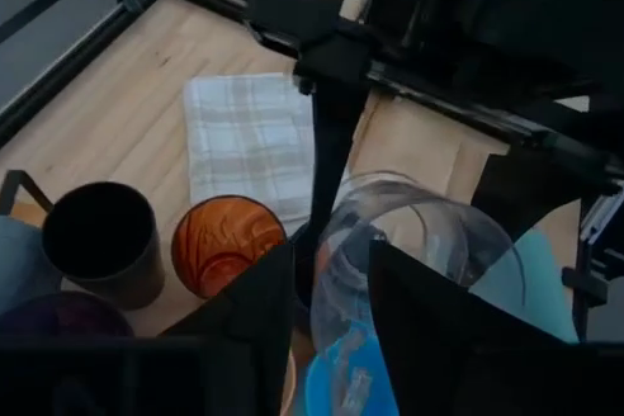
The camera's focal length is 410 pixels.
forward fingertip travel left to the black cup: 20.3 centimetres
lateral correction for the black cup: left: 17.3 centimetres
